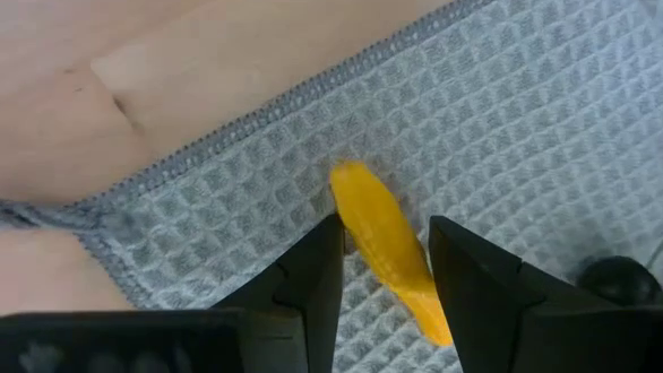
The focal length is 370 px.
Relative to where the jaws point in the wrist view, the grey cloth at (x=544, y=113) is 3.2 centimetres up.
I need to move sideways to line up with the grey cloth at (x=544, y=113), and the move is 4.7 centimetres right.
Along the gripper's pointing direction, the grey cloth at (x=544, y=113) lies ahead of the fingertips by 1.7 centimetres.
